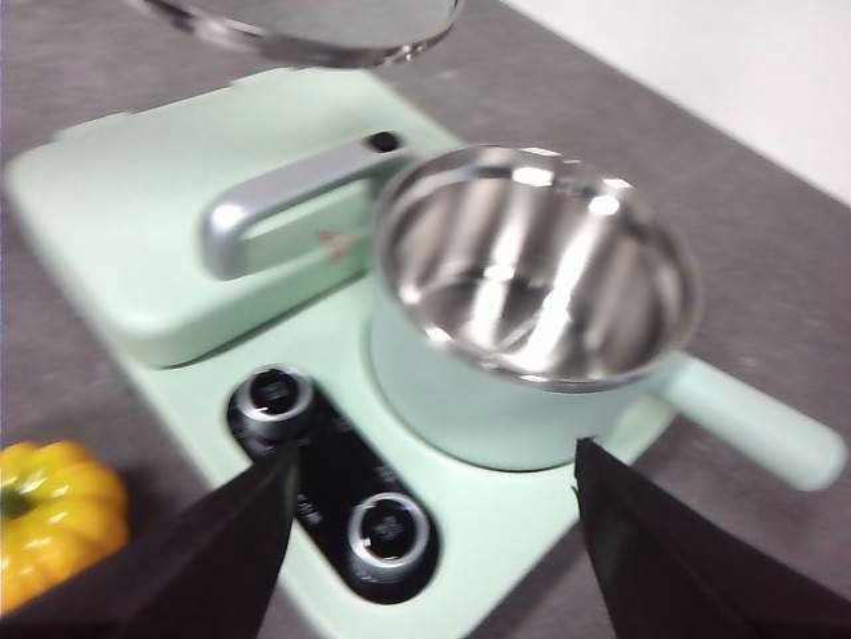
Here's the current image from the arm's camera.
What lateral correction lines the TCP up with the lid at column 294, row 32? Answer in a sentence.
Seen from the wrist camera, the lid at column 294, row 32 is offset from the fingertips by 2.5 inches left.

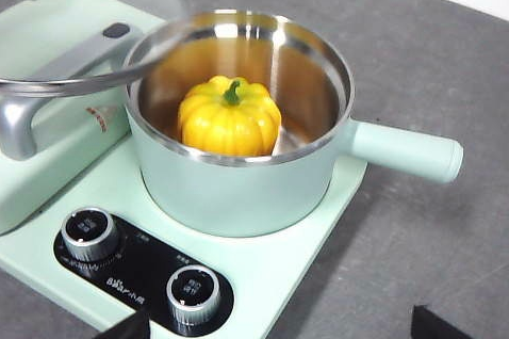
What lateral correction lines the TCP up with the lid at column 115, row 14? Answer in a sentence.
Seen from the wrist camera, the lid at column 115, row 14 is offset from the fingertips by 6.0 inches left.

